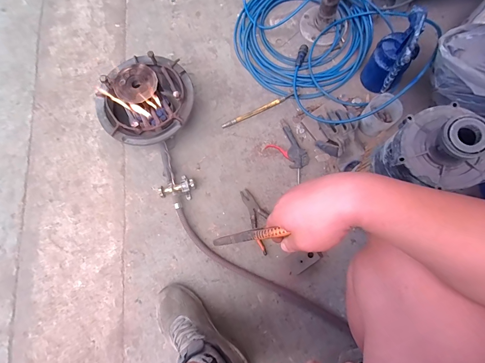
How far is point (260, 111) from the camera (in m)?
0.849
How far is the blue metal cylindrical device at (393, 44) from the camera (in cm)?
73.7
